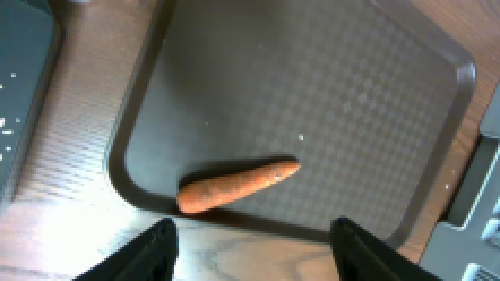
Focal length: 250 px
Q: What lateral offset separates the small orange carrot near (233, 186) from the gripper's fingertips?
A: left 0.017 m
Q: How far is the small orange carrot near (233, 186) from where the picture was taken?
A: 0.242 m
